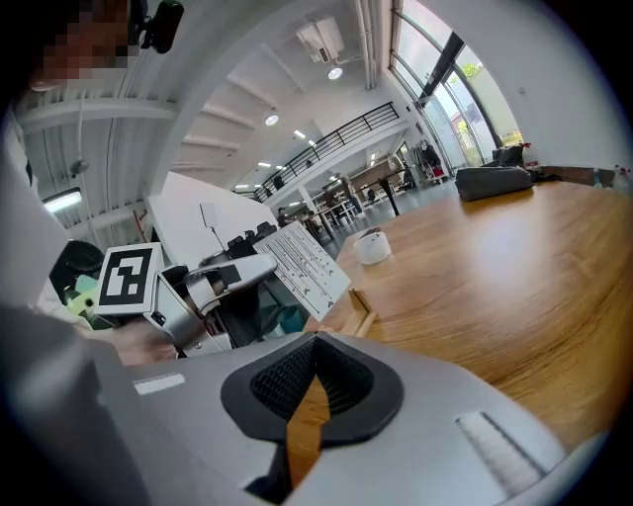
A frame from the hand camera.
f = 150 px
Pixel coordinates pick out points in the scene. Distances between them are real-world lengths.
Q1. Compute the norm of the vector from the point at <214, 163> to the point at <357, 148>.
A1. Roughly 5.45 m in a straight line.

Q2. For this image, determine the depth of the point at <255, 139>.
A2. The camera is 4.58 m from the point at <255, 139>.

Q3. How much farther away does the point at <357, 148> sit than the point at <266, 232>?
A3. I'd say 1.58 m.

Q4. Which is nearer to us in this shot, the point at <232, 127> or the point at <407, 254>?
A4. The point at <407, 254> is nearer the lens.

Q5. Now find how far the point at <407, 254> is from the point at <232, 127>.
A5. I get 6.48 m.

